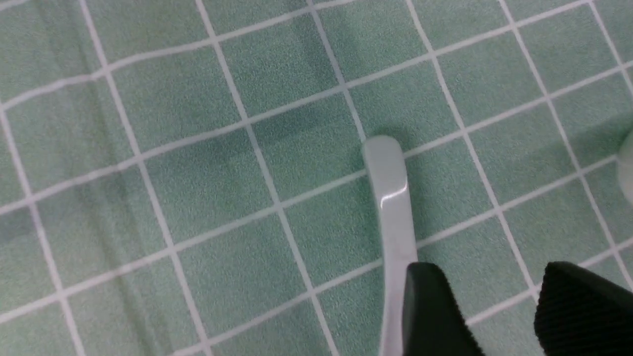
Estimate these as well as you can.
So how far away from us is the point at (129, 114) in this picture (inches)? About 7.1 inches
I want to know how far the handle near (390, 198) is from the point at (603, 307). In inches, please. About 4.1 inches
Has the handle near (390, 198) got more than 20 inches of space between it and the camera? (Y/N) N
